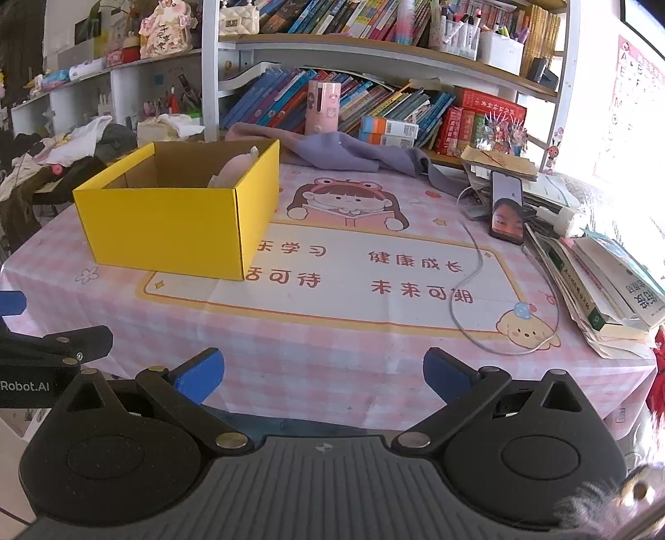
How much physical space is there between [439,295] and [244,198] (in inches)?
10.13

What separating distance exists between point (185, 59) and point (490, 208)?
3.617 feet

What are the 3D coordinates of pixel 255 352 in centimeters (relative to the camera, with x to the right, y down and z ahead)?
(-6.8, 7.8, 31.0)

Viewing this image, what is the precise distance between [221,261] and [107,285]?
16.6cm

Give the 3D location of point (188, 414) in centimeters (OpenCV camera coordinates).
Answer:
(-3.1, 3.2, 6.3)

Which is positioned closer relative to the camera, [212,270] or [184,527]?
[184,527]

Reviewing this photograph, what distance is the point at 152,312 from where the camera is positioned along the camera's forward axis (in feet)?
1.014

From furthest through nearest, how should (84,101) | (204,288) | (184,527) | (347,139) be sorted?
(84,101) → (347,139) → (204,288) → (184,527)

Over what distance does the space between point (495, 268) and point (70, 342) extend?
49.8 centimetres

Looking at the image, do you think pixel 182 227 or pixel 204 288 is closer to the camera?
pixel 182 227

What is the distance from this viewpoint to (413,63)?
73.1cm

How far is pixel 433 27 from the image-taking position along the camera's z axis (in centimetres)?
54.6

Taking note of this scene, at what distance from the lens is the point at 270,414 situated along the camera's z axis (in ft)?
1.330

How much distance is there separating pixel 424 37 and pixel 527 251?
59.7 cm

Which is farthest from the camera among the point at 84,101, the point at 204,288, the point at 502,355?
the point at 84,101

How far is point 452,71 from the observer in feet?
2.396

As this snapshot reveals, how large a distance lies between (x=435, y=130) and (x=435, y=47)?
0.244m

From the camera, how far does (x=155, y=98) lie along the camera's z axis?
0.921m

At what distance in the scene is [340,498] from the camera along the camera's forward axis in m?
0.042

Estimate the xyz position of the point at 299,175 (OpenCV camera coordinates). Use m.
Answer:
(-0.048, -0.220, 0.647)

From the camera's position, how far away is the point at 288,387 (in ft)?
1.135

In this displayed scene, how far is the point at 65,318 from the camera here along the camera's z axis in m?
0.355

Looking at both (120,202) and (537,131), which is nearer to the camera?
(120,202)
